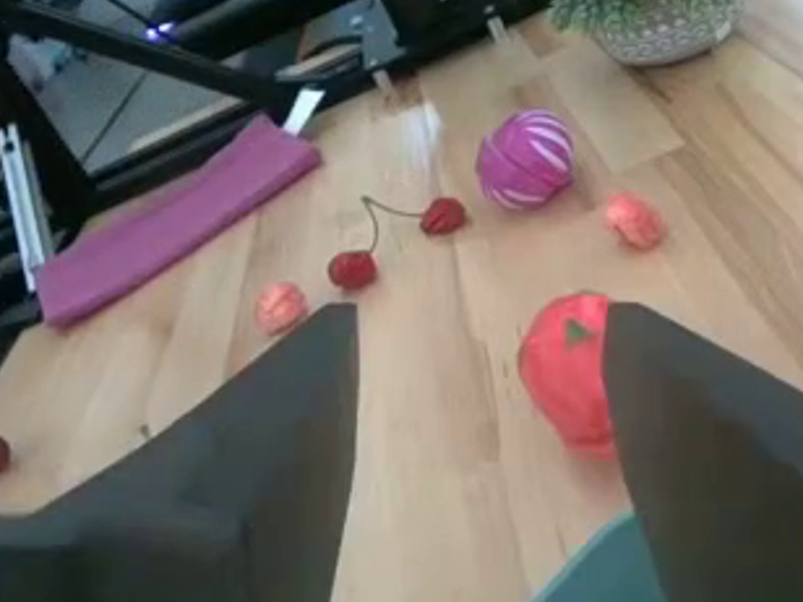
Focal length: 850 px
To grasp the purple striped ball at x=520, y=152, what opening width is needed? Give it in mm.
55

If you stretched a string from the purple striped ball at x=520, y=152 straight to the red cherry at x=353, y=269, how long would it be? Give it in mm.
110

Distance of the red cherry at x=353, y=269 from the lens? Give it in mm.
464

